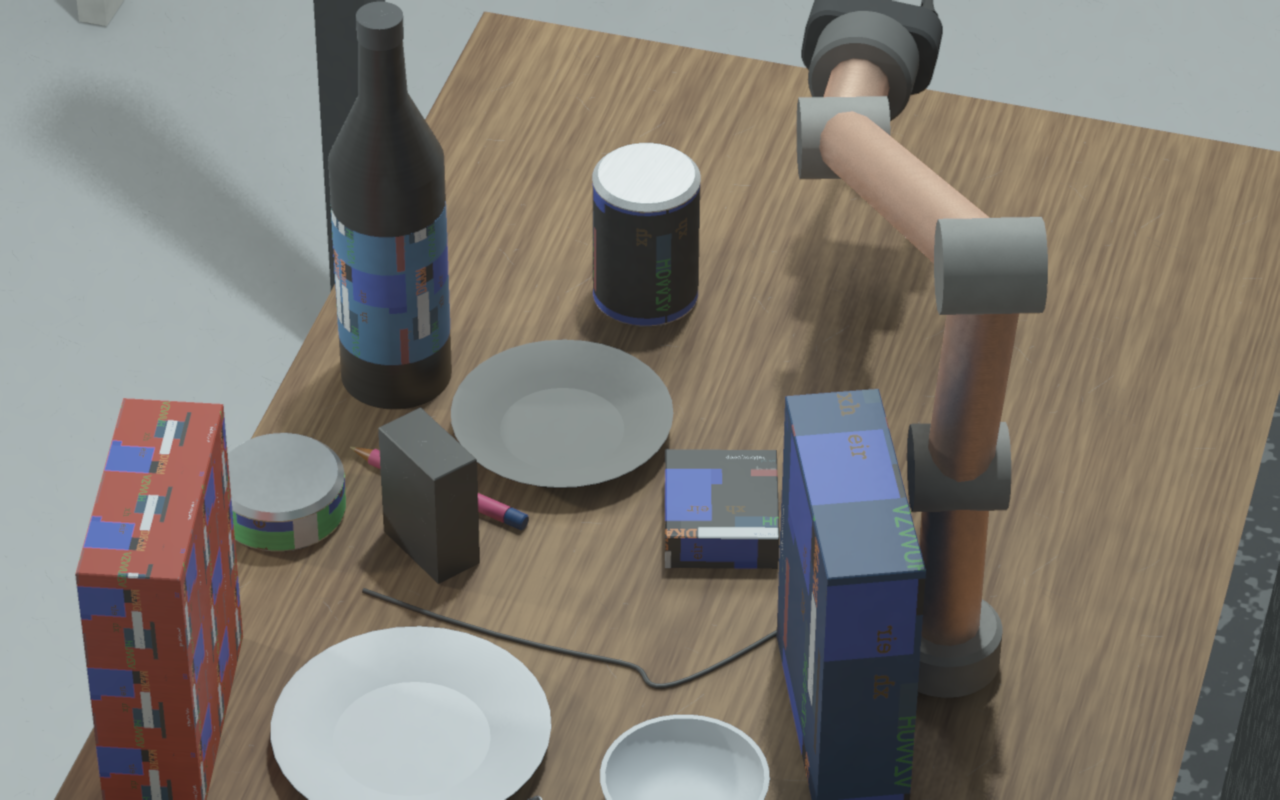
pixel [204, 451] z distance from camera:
243 centimetres
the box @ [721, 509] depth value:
264 centimetres
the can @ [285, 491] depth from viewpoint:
264 centimetres
